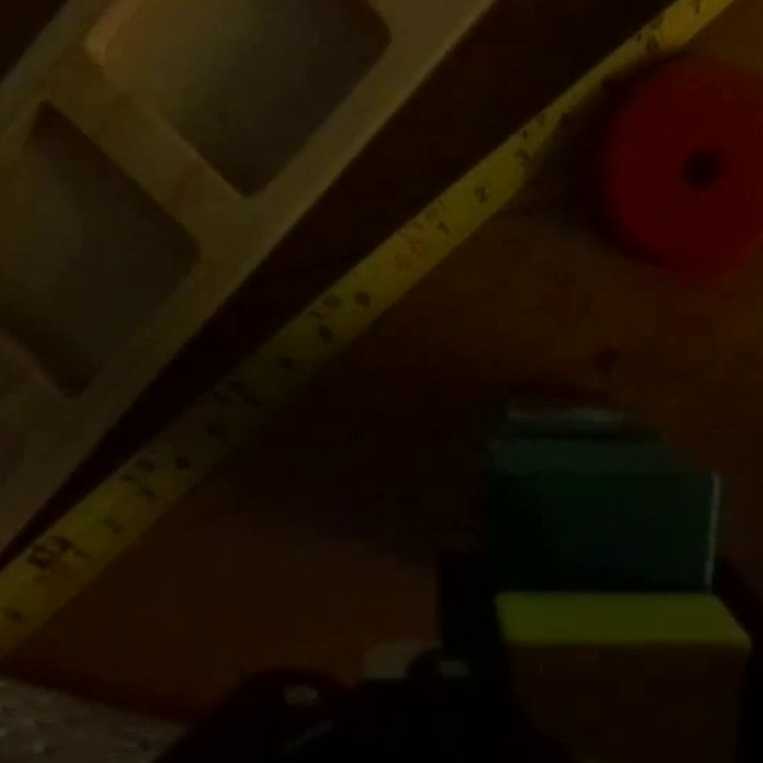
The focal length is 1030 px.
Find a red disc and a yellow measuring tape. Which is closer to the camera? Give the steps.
Red disc: at (699, 150), depth ~ 19.0 cm
Yellow measuring tape: at (7, 610), depth ~ 21.7 cm
Compare the depths: 19.0 < 21.7
Closer: red disc
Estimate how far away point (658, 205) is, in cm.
19.0
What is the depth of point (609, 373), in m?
0.21
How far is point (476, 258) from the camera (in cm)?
20.2
